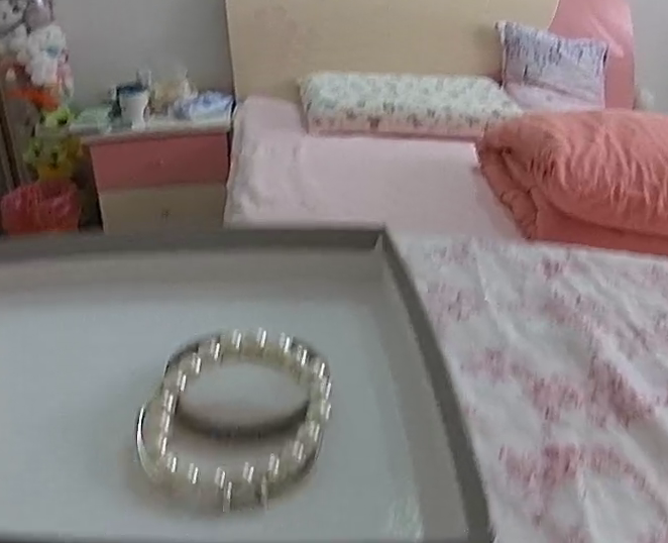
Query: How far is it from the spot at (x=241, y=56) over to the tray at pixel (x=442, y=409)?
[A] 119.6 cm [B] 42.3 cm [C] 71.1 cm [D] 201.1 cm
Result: D
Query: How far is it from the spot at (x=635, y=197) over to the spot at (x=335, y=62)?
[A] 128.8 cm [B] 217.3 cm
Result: A
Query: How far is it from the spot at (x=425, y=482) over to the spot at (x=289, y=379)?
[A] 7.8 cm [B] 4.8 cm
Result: A
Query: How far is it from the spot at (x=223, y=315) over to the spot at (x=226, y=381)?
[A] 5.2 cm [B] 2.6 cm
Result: A
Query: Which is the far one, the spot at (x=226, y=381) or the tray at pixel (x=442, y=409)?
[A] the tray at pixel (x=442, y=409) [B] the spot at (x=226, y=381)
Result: B
